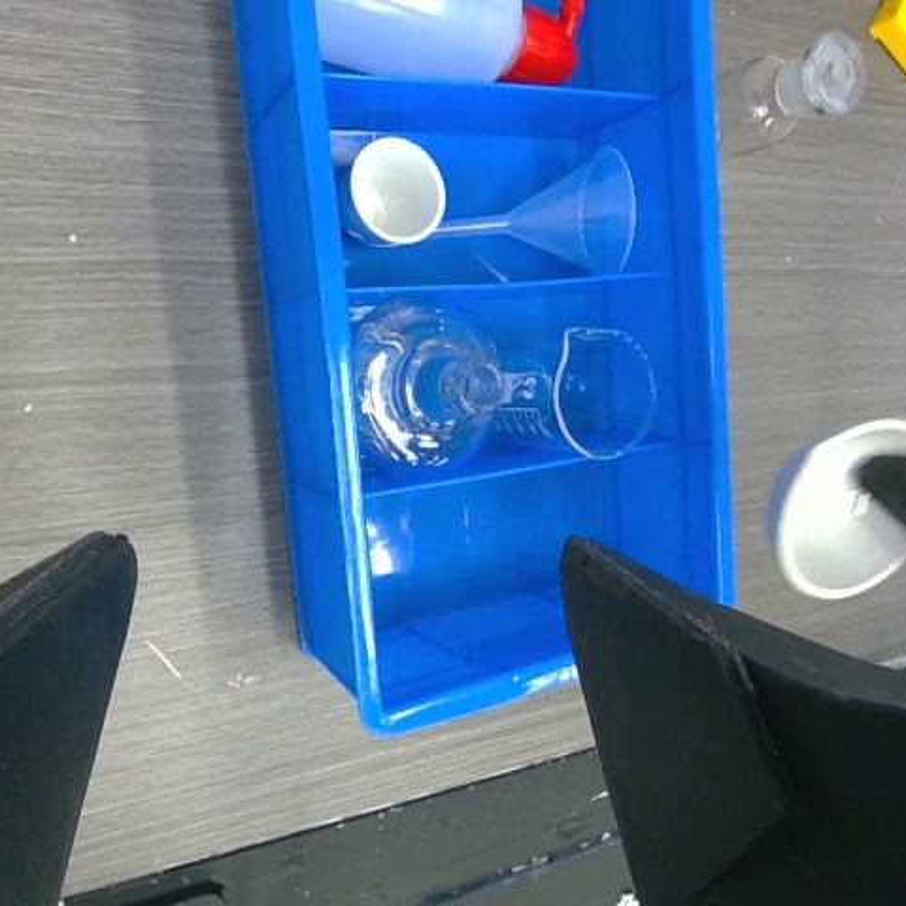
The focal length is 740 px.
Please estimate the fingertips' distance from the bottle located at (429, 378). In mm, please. Around 165 mm
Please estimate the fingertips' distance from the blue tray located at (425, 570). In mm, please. Around 239 mm
